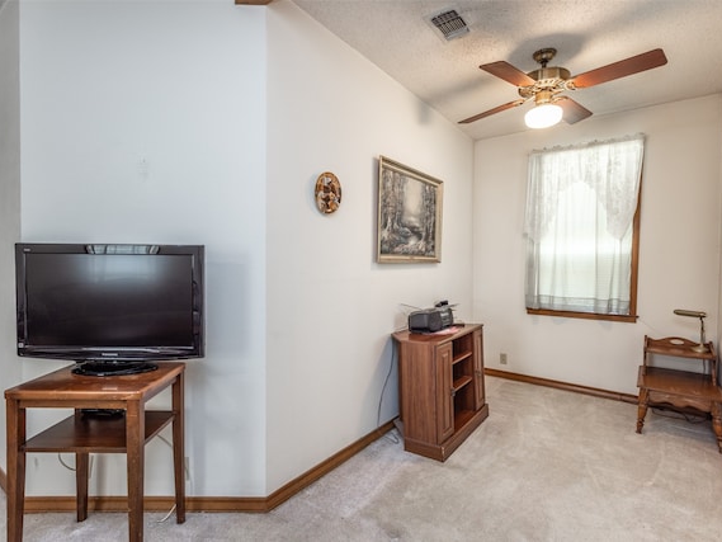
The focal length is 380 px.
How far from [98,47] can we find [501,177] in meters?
3.69

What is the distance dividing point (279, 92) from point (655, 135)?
3343mm

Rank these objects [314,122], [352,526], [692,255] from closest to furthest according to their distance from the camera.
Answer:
[352,526], [314,122], [692,255]

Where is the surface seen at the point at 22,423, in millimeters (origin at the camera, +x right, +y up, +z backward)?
(-1300, -583, -1408)

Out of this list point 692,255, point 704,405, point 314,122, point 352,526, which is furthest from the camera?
point 692,255

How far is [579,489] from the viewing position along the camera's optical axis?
219 cm

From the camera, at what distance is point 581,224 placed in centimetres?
366

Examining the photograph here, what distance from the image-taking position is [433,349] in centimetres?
249

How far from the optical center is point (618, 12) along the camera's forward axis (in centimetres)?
212

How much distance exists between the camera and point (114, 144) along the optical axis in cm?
183

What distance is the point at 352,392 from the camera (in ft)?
8.29

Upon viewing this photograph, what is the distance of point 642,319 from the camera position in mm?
3480

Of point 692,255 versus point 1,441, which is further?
point 692,255

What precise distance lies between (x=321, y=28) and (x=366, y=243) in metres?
1.34

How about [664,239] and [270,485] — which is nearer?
[270,485]

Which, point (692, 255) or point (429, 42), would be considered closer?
point (429, 42)

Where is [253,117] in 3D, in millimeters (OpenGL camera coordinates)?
(-548, 777, -1893)

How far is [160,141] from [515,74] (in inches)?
80.4

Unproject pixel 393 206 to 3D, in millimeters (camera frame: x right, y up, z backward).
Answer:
(248, 495, -2889)

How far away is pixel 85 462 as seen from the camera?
69.2 inches

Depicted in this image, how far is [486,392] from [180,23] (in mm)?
3753

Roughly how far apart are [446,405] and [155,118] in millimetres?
2392

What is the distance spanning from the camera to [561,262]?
3791mm
